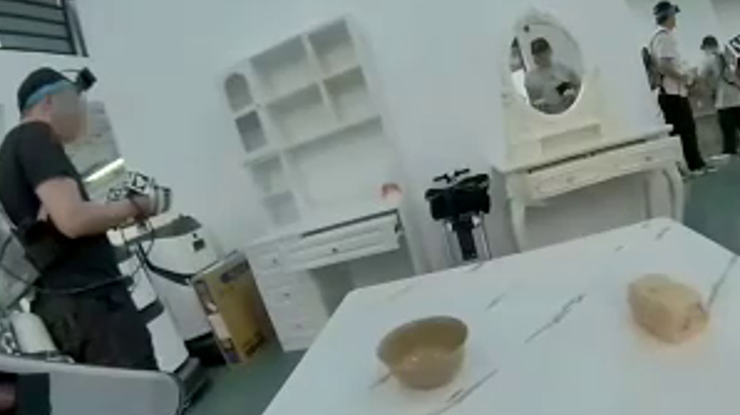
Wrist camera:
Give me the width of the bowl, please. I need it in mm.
About 105 mm
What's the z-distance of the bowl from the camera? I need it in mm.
About 483 mm
